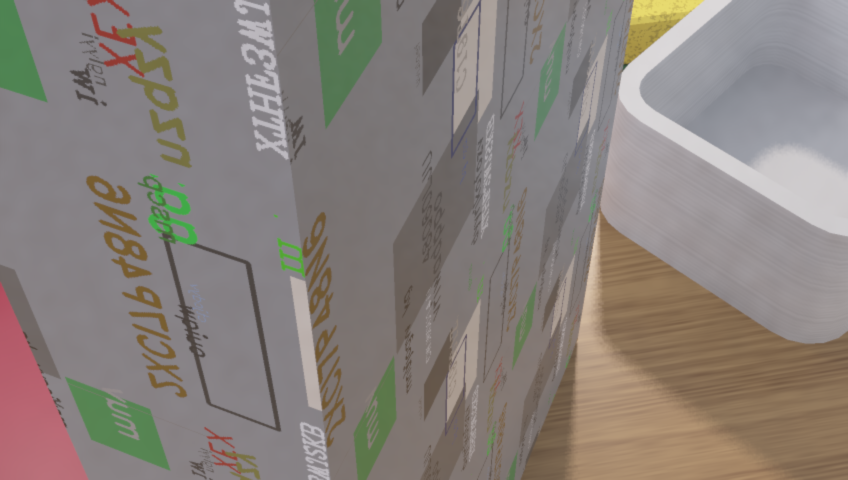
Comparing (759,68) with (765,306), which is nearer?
(765,306)

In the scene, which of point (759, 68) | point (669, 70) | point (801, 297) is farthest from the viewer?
point (759, 68)

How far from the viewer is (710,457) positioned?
435 mm

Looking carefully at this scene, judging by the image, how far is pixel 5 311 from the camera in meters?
0.471

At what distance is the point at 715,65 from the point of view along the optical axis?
518 mm

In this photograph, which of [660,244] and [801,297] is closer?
[801,297]

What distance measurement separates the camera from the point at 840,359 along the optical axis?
18.12 inches

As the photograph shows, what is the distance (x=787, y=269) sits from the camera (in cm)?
44.1

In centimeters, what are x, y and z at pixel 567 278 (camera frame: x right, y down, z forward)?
(4.4, 1.2, 38.4)

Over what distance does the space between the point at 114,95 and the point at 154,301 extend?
0.134ft

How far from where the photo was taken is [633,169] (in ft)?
1.537

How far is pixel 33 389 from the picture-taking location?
449mm

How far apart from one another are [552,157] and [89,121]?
16.2cm

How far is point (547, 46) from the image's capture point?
0.812 feet

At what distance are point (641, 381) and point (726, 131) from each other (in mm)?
133

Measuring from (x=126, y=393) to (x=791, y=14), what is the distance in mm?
409

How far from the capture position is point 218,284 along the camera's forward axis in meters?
0.162

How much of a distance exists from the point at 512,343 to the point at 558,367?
0.384 ft

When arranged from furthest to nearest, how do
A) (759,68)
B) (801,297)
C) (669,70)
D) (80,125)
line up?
(759,68)
(669,70)
(801,297)
(80,125)

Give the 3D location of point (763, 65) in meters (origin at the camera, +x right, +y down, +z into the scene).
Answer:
(0.151, -0.078, 0.555)

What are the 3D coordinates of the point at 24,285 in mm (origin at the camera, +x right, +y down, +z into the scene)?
(-59, 7, 184)

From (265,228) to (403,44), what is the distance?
0.032 meters
